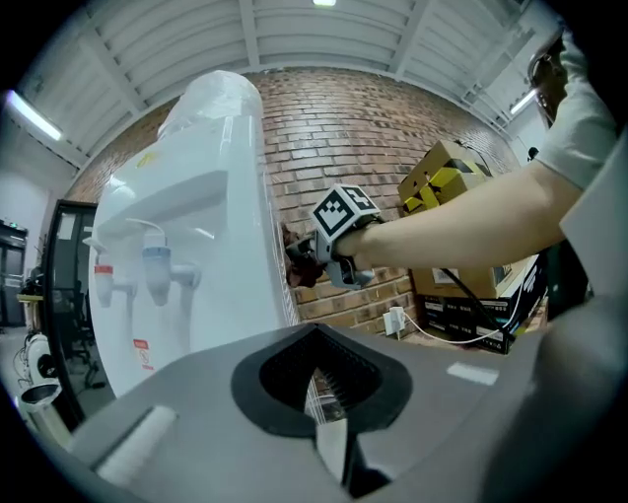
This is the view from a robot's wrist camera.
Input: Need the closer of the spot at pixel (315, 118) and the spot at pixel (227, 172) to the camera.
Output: The spot at pixel (227, 172)
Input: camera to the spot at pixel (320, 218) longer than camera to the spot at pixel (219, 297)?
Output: Yes
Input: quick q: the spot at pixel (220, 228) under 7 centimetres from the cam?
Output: No
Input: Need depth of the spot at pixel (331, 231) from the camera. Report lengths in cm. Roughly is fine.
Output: Approx. 22 centimetres
